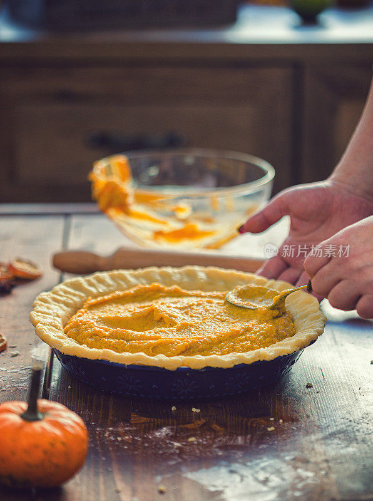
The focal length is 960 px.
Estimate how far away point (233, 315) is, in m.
0.924
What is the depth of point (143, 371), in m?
0.818
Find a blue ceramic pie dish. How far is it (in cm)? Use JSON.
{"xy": [177, 379], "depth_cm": 82.1}
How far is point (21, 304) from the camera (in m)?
1.069
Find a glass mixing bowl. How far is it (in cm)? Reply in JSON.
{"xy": [181, 195], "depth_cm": 119.0}
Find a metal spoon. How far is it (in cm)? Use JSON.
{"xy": [261, 297], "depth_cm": 95.3}
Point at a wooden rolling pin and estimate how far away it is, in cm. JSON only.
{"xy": [145, 260], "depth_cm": 112.8}
